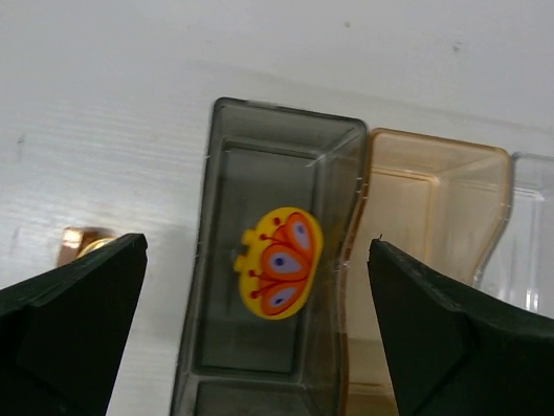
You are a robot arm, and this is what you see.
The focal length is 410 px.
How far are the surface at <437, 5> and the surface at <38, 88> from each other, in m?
0.278 meters
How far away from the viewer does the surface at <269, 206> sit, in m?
0.266 meters
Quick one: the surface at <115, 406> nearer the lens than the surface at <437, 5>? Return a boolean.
true
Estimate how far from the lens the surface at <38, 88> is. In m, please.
0.250 meters
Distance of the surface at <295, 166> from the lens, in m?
0.270 meters
